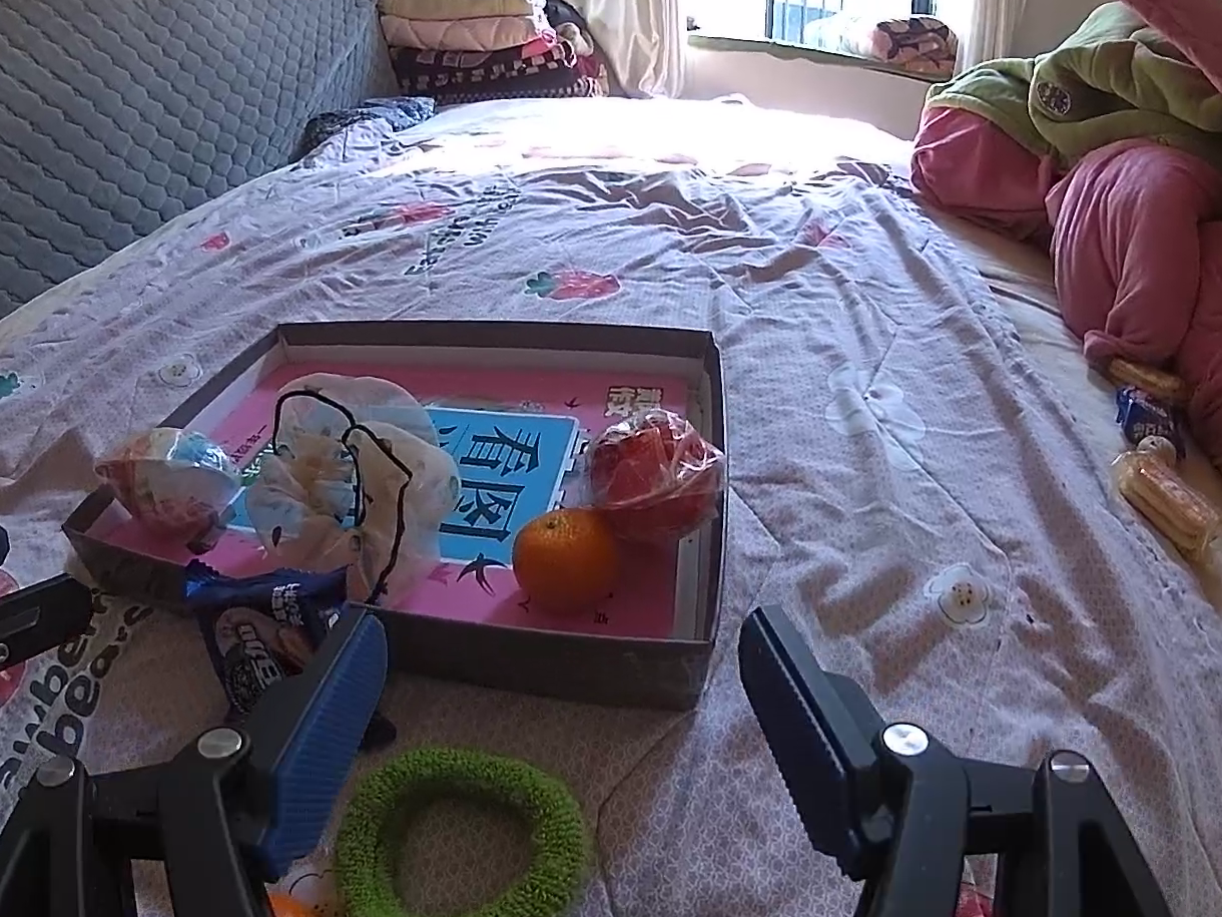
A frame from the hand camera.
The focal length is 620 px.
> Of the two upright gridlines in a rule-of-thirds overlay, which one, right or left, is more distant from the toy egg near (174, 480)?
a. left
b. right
b.
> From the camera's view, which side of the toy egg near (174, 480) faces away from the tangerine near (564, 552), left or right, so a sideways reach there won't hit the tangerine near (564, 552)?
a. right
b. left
b.
